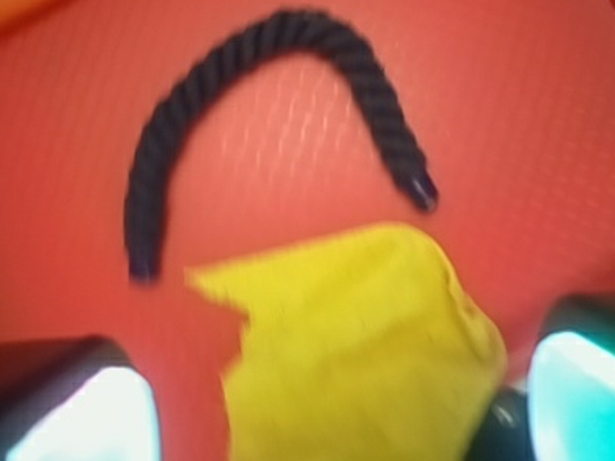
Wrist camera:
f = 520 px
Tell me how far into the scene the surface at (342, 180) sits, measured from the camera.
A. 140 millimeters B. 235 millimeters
B
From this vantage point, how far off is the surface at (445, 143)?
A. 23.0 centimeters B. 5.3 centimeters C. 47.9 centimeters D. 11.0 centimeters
A
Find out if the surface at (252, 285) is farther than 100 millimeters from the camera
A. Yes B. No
A
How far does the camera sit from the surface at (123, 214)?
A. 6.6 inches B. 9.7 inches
B
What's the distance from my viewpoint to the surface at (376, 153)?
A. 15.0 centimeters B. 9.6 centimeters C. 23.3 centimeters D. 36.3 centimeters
C
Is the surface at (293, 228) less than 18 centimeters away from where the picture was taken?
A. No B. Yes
A
